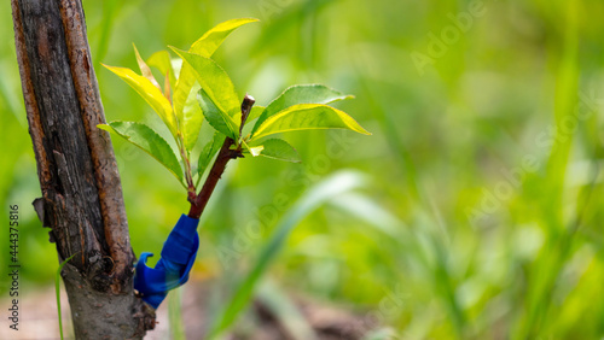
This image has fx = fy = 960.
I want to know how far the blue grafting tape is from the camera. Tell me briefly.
Around 408 mm.
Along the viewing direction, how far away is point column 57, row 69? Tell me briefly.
Around 385 mm.
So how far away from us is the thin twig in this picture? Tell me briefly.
Roughly 380 mm.
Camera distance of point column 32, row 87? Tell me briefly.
391 mm from the camera.
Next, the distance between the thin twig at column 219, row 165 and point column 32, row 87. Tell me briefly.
84 mm
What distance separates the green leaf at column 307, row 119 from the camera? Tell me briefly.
Maybe 377 mm.
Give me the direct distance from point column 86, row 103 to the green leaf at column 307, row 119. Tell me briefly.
roughly 91 mm
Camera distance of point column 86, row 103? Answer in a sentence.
Point column 86, row 103 sits about 389 mm away.
